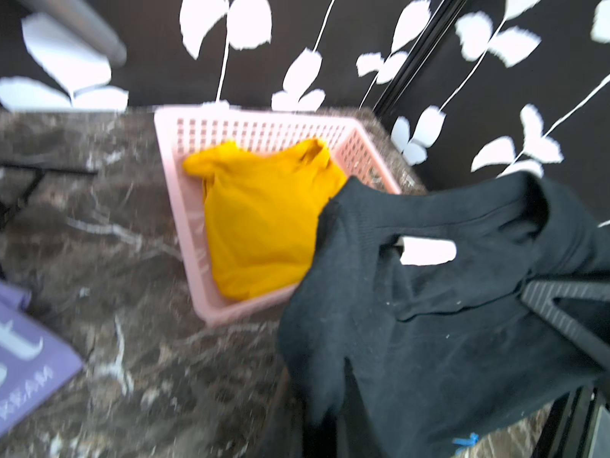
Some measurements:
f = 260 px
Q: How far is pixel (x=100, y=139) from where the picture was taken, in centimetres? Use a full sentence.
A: The depth of pixel (x=100, y=139) is 37.0 cm.
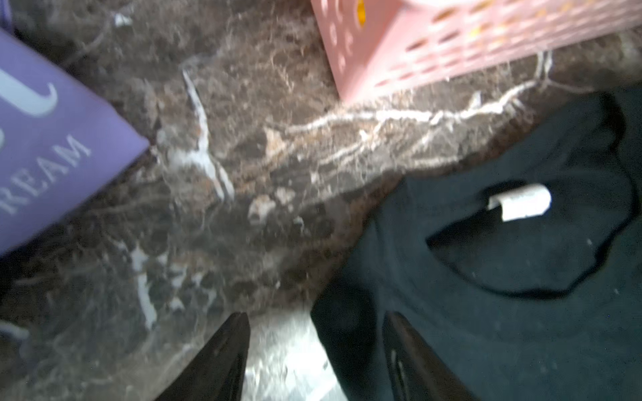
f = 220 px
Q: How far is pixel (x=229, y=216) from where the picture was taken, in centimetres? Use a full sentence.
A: The depth of pixel (x=229, y=216) is 12.5 cm.
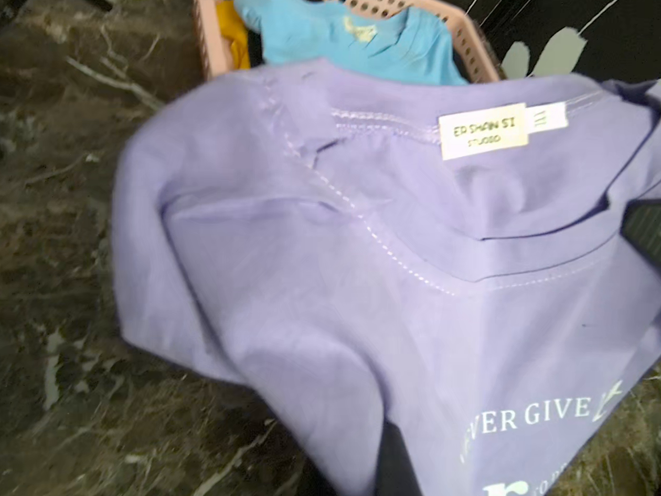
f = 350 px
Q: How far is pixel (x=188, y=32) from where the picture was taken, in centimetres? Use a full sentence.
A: The depth of pixel (x=188, y=32) is 34.7 cm.
